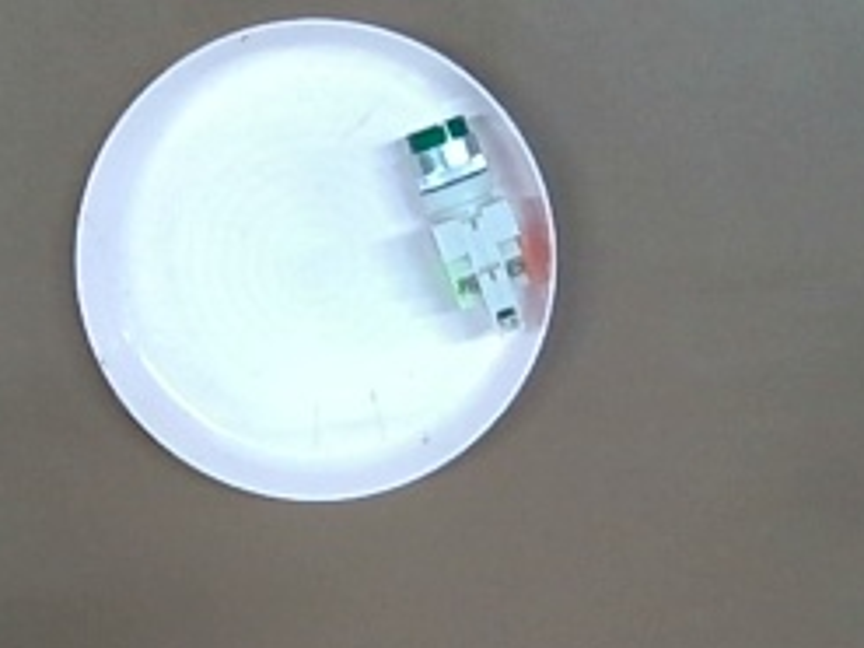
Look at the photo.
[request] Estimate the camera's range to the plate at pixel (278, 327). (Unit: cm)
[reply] 54.3 cm.
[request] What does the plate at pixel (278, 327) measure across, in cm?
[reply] 18.6 cm.
